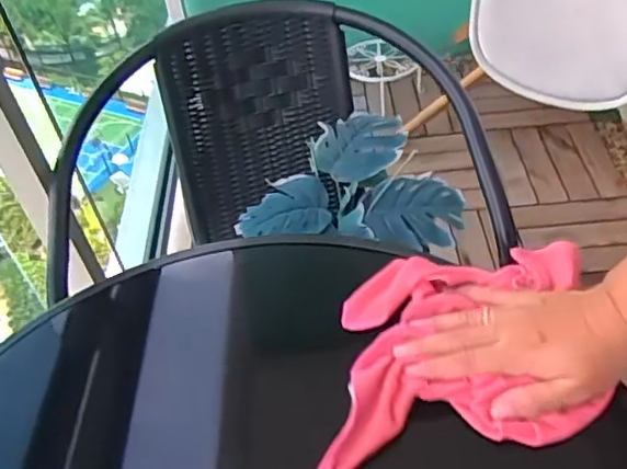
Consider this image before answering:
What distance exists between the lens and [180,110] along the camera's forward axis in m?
0.93

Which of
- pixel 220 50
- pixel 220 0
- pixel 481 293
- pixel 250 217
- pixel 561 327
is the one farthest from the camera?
pixel 220 0

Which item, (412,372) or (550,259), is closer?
(412,372)

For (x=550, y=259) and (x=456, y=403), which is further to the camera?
(x=550, y=259)

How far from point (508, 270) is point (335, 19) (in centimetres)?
49.3

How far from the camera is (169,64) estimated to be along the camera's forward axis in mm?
902

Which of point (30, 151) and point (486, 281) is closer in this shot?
point (486, 281)

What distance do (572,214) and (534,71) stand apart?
33.4cm

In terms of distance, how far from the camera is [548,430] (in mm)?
450

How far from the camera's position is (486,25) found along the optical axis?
146.3 cm

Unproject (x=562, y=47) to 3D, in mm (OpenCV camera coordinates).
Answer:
(562, -421, 1480)

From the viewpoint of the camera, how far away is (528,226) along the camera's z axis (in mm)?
1482

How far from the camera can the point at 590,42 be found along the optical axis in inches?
58.32

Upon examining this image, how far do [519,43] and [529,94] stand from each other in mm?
117

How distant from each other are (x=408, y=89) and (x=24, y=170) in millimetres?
1153

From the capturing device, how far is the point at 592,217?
1489mm

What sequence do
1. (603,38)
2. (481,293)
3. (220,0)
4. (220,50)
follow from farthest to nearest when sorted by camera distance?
1. (220,0)
2. (603,38)
3. (220,50)
4. (481,293)

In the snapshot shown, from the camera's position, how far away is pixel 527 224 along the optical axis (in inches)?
58.56

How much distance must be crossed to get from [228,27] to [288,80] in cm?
10.9

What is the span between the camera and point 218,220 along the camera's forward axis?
38.64 inches

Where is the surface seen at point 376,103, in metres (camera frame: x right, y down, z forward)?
(0.179, -0.371, 1.860)

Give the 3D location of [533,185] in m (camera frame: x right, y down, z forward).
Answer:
(0.519, -0.115, 1.549)

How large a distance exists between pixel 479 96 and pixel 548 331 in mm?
1434
